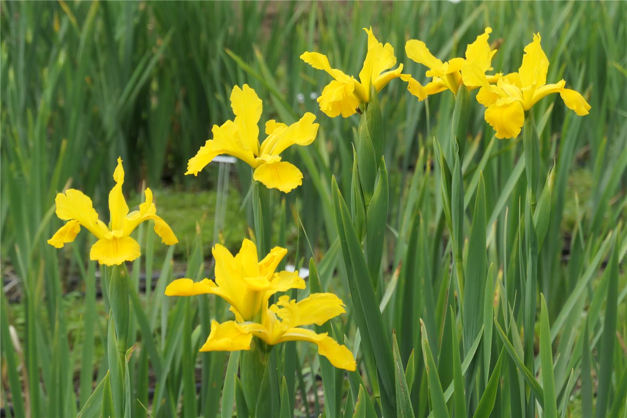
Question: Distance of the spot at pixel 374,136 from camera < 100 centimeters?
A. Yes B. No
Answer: A.

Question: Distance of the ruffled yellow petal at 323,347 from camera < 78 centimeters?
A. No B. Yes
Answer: B.

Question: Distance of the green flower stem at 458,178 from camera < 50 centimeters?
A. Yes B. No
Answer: B.

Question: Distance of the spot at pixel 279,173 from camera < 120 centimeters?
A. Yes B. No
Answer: A.

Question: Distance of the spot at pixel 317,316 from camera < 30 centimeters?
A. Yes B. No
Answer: B.

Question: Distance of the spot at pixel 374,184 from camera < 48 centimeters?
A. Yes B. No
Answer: B.

